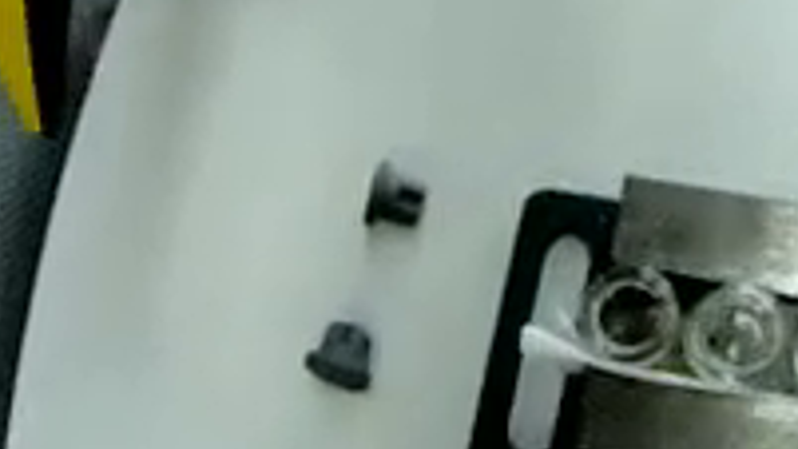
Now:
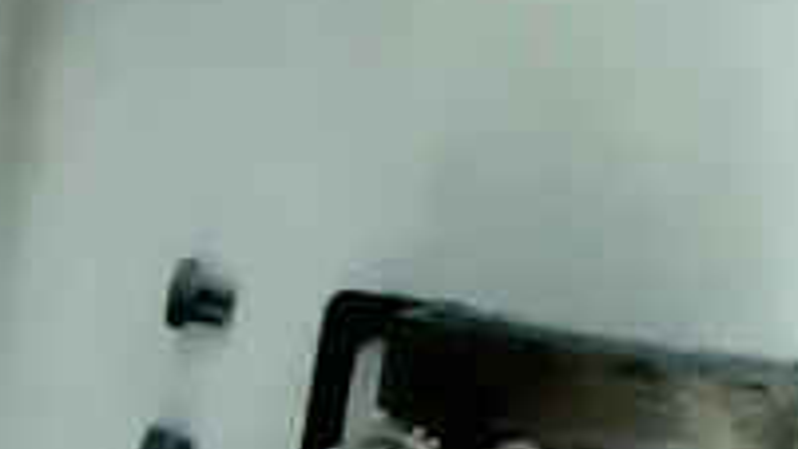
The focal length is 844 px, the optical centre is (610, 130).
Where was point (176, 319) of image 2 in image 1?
[371, 217]
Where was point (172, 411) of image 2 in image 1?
[357, 306]
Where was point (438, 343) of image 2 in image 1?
[662, 207]
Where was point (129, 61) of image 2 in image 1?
out of view
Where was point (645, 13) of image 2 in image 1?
out of view
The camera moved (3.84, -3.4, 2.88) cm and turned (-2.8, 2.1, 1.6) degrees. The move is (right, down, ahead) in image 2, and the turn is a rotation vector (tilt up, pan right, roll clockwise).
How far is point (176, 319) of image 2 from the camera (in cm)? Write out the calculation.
In image 1: (371, 217)
Lens distortion: too large to triangulate
Depth ~ 18.7 cm
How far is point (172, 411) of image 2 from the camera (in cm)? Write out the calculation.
In image 1: (357, 306)
Lens distortion: too large to triangulate
Depth ~ 19.4 cm
